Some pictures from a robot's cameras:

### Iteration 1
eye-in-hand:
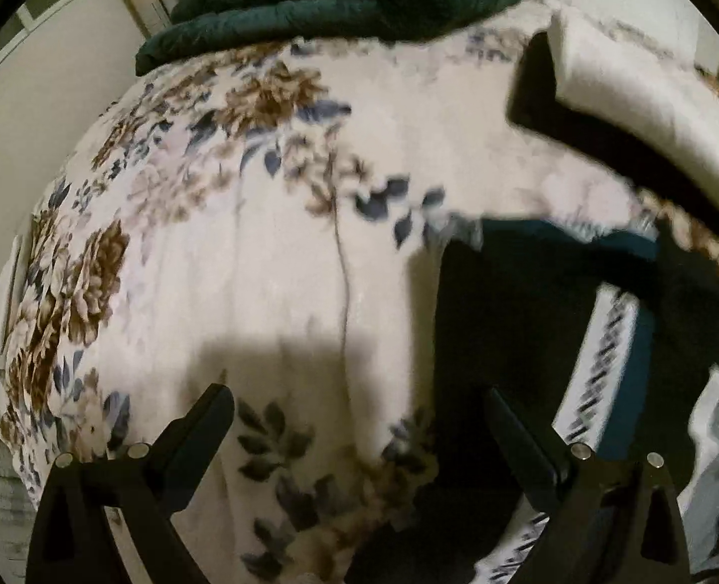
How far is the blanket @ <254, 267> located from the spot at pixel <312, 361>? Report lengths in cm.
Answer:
7.7
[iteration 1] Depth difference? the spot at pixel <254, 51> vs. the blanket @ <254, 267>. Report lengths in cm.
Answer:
18.0

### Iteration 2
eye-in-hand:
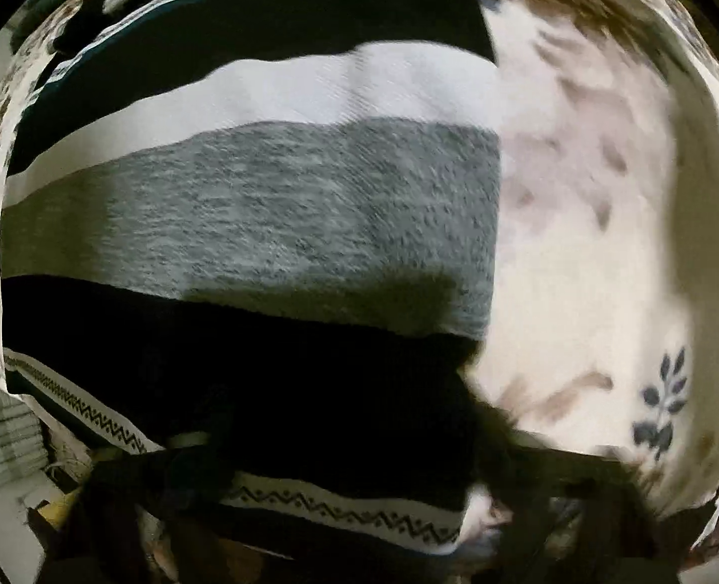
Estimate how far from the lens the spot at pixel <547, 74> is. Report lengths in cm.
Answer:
7.6
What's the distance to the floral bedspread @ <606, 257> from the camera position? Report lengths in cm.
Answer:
8.9
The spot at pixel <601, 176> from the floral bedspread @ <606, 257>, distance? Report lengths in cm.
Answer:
3.2
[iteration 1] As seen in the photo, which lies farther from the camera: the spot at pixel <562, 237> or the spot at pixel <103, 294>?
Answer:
spot at pixel <103, 294>
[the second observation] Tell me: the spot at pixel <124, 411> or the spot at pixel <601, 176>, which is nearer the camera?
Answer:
spot at pixel <601, 176>
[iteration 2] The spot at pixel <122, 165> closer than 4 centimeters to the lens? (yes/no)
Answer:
no
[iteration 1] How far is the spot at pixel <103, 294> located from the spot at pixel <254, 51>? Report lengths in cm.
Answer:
44.1
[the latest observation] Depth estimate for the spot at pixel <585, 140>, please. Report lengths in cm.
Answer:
8.3
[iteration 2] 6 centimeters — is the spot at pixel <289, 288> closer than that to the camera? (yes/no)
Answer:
no
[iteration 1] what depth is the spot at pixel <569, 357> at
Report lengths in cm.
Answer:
12.2
